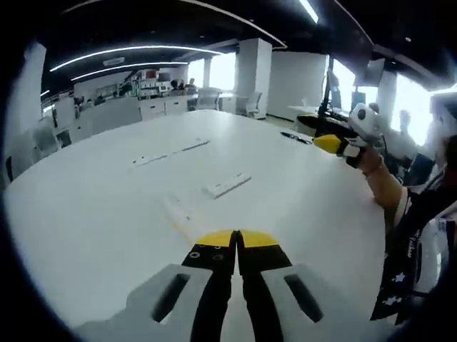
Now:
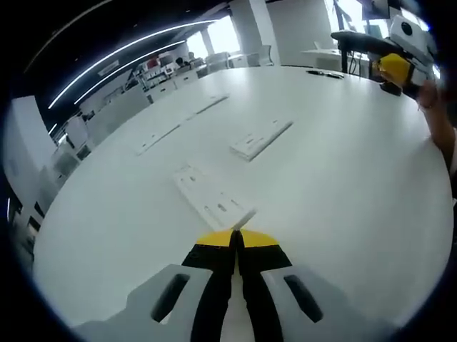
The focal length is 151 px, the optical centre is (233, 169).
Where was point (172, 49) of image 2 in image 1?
[174, 67]
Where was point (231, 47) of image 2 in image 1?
[227, 85]
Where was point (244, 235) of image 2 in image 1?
on the gripper
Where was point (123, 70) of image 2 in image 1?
[124, 69]
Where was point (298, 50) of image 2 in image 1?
[288, 104]
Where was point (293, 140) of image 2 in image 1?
hidden
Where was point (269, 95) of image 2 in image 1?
[246, 156]
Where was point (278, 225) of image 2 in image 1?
out of view
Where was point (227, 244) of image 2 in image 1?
on the gripper
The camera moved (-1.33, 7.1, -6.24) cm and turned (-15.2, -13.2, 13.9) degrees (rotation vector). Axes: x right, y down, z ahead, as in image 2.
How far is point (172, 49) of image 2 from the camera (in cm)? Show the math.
Match in image 1: (174, 67)
Lens distortion: too large to triangulate
Depth ~ 364.6 cm
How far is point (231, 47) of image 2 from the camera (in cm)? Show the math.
Match in image 1: (227, 85)
Lens distortion: too large to triangulate
Depth ~ 386.1 cm
